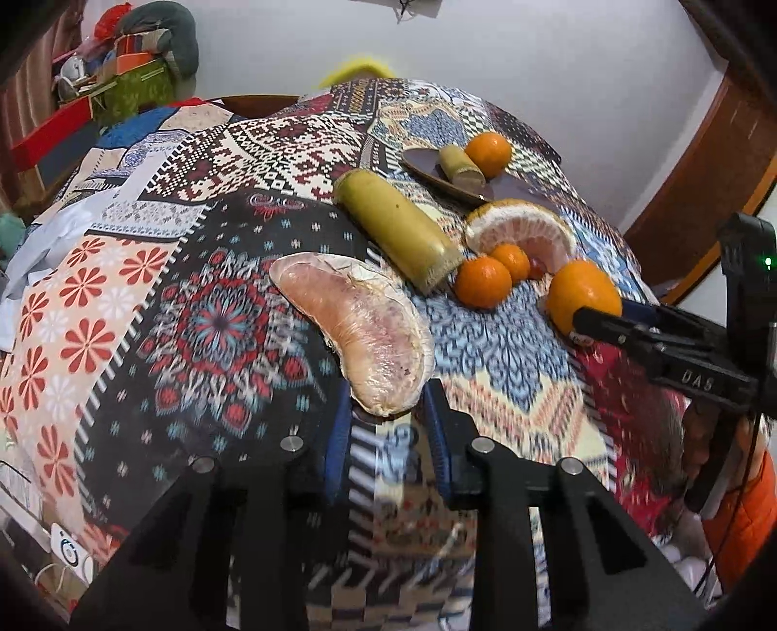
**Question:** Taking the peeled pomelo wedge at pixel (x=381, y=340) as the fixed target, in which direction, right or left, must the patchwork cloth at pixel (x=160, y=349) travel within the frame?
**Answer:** right

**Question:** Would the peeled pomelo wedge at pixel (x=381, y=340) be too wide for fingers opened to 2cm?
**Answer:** yes

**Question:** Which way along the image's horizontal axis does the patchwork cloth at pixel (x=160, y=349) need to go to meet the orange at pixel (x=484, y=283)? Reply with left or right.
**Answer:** right

